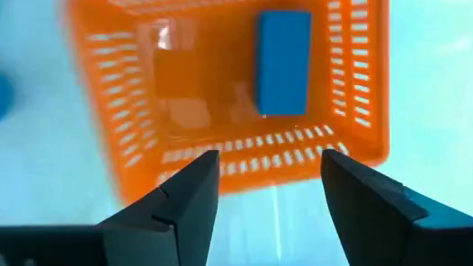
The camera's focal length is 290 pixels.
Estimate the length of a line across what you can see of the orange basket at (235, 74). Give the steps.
Physical size ≈ 15.6 cm
Opposite edges: (90, 98), (389, 58)
Size in pixels = √((389 - 90)² + (98 - 58)²) = 302 px
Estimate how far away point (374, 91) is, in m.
0.165
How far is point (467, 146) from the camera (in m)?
0.245
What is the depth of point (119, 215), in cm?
6.3
